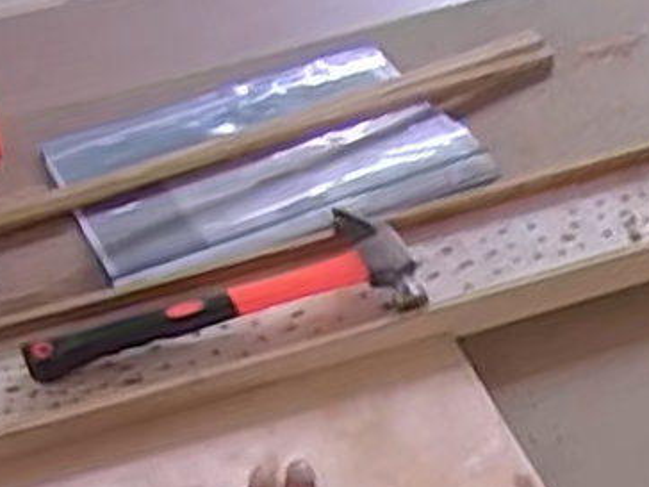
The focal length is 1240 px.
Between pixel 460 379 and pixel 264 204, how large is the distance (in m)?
0.26

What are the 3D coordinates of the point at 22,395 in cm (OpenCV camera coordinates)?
(-19.8, 9.9, 80.9)

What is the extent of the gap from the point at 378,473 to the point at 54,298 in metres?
0.28

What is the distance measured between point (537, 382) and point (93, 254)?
0.36 metres

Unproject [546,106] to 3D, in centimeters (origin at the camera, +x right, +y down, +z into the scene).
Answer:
(19.5, -12.0, 109.5)

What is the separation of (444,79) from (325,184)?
181mm

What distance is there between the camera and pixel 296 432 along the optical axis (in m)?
0.78

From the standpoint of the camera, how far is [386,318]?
841mm

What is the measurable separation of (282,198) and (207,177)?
0.07 m

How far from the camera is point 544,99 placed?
1104 mm

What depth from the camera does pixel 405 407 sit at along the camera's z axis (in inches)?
31.36

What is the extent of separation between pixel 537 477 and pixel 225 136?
44.0 centimetres

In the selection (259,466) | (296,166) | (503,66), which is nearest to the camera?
(259,466)

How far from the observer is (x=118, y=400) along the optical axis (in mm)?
802

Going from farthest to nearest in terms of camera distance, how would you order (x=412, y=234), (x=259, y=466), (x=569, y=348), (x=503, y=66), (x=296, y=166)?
(x=503, y=66)
(x=296, y=166)
(x=412, y=234)
(x=569, y=348)
(x=259, y=466)

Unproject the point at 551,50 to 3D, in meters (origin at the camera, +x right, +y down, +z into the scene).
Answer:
(0.208, -0.176, 1.147)

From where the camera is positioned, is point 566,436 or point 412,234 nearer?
point 566,436

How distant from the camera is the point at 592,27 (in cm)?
117.4

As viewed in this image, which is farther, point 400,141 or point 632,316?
point 400,141

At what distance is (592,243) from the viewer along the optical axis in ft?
2.97

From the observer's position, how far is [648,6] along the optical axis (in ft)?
3.98

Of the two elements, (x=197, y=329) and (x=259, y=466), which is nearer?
(x=259, y=466)

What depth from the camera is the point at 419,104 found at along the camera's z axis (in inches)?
42.62
